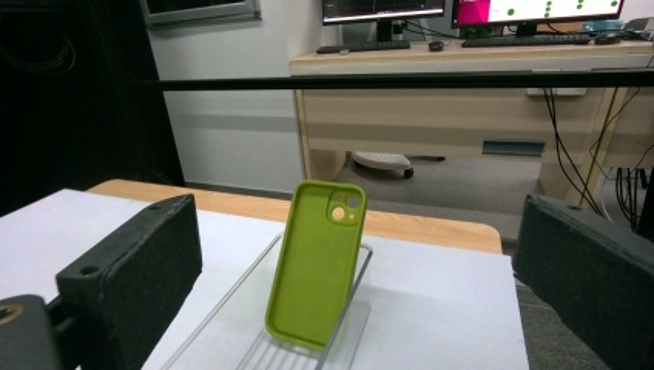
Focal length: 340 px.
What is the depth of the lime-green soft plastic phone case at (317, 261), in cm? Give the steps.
Physical size ≈ 15.1 cm
Opposite edges: (299, 343), (335, 184)
Size in pixels = √((335 - 299)² + (343 - 184)²) = 163 px
Distance = focal length · physical size / size in pixels = 340 · 15.1 / 163 = 31.5 cm
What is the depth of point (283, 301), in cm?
31.8
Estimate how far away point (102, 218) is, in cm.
55.5
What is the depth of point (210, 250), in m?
0.450
